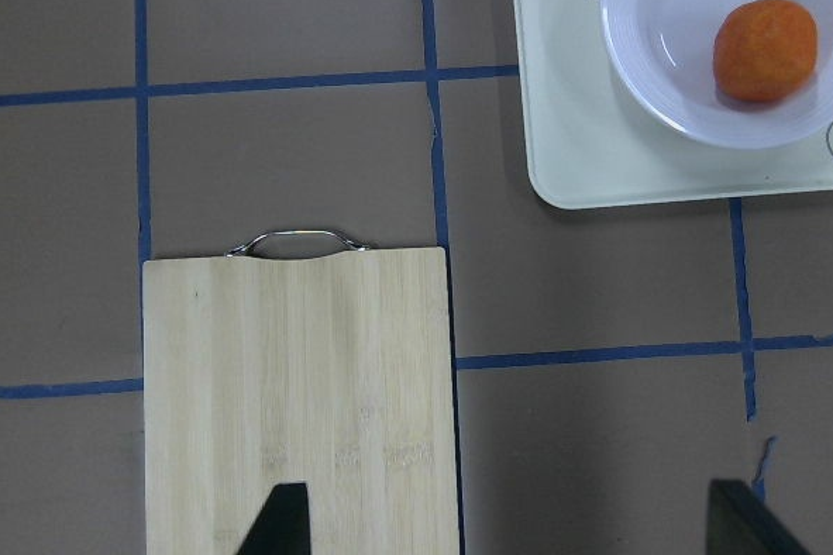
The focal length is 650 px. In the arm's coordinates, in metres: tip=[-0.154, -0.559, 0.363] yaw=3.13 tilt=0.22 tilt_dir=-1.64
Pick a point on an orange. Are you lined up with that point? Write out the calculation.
Orange: at (766, 42)
Going straight down, the gripper lands at: (466, 386)
Gap right in the image: about 0.219 m
Gap up in the image: about 0.247 m
Image right, in the arm's axes = (cos(yaw), sin(yaw)) = (cos(3.13), sin(3.13)) = (-1.000, 0.012)
Image up, in the arm's axes = (-sin(yaw), cos(yaw)) = (-0.012, -1.000)
Move = gap right * image right + gap up * image up = 0.219 * (-1.000, 0.012) + 0.247 * (-0.012, -1.000) = (-0.222, -0.244) m
New position = tip + move = (-0.154, -0.559) + (-0.222, -0.244) = (-0.376, -0.803) m
Distance to move = sqrt((-0.222)^2 + (-0.244)^2) = 0.330 m
Lined up (within 0.02 m)? 0.330 >= 0.02, so no
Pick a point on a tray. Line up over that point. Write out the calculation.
Tray: at (596, 150)
Going straight down, the gripper lands at: (466, 386)
Gap right in the image: about 0.110 m
Gap up in the image: about 0.189 m
Image right, in the arm's axes = (cos(yaw), sin(yaw)) = (cos(3.13), sin(3.13)) = (-1.000, 0.012)
Image up, in the arm's axes = (-sin(yaw), cos(yaw)) = (-0.012, -1.000)
Move = gap right * image right + gap up * image up = 0.110 * (-1.000, 0.012) + 0.189 * (-0.012, -1.000) = (-0.112, -0.188) m
New position = tip + move = (-0.154, -0.559) + (-0.112, -0.188) = (-0.266, -0.747) m
Distance to move = sqrt((-0.112)^2 + (-0.188)^2) = 0.219 m
Already lined up (within 0.02 m)? 0.219 >= 0.02, so no
